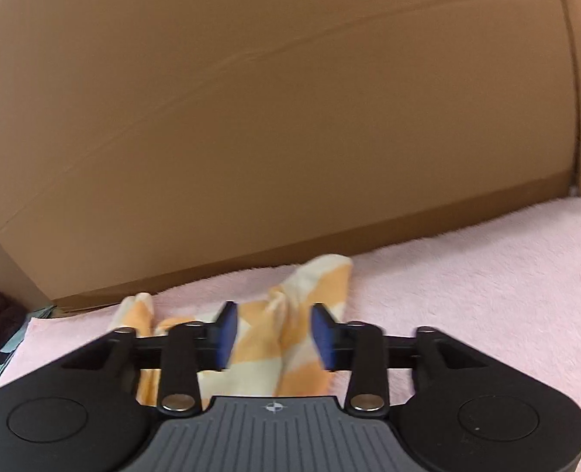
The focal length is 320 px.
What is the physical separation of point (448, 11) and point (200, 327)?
20.2 centimetres

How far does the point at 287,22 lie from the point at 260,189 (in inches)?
4.70

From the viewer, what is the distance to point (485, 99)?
161mm

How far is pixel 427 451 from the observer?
0.043 m

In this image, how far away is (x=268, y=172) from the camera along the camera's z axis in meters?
0.221

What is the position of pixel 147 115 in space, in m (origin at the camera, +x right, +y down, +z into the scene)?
(-0.104, -0.088, 0.205)

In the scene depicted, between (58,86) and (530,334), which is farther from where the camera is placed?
(58,86)

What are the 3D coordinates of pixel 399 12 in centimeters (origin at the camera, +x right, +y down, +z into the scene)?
(6.4, -12.6, 14.2)

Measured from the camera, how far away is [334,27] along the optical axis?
0.508ft

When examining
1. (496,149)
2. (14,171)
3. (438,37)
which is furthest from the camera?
(14,171)

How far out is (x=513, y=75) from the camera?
14.6 cm

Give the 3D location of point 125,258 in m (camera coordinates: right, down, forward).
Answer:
(-0.170, 0.023, 0.299)

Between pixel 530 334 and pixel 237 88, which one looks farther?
pixel 237 88

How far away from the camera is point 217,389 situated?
14.4 centimetres

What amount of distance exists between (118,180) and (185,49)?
0.129 metres

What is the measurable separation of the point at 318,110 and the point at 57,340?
0.390m

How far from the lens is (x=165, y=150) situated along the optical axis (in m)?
0.221

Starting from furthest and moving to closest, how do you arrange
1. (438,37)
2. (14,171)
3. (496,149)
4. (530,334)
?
1. (14,171)
2. (496,149)
3. (438,37)
4. (530,334)

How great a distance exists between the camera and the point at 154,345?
3.27 inches

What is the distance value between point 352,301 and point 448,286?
5.8cm

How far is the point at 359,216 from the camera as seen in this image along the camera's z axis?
0.231 metres

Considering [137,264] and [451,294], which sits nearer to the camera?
[451,294]

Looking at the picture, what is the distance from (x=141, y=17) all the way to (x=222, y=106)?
89mm
